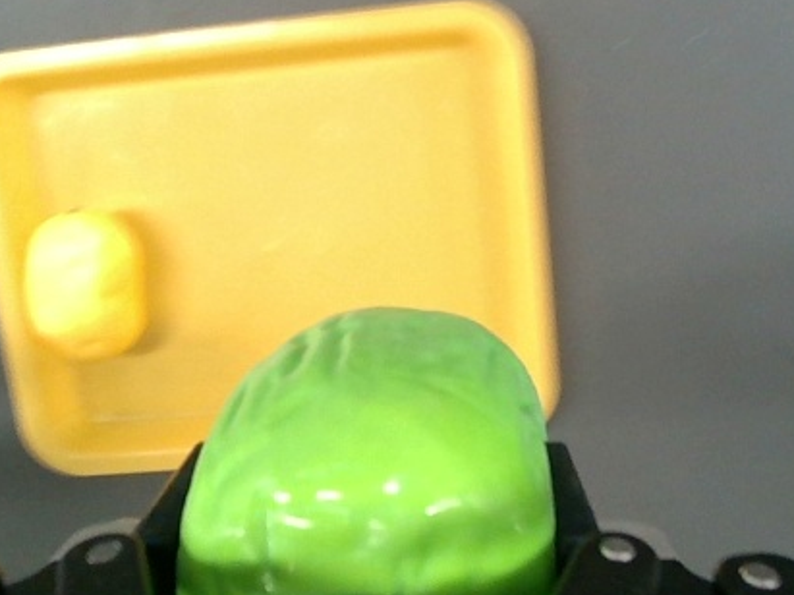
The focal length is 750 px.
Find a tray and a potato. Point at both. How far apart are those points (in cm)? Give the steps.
Tray: pixel (313, 165), depth ≈ 45.9 cm
Potato: pixel (87, 283), depth ≈ 41.9 cm
Gap across the image ≈ 14.0 cm
Depth gap = 45.9 - 41.9 = 4.0 cm
Straight-line distance = sqrt(gap across the image^2 + depth gap^2) = sqrt(14.0^2 + 4.0^2) = 14.6 cm
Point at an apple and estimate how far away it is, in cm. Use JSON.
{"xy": [362, 470], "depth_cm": 12.1}
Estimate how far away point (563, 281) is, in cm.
46.5
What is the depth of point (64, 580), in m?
0.108
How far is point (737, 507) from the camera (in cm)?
48.6
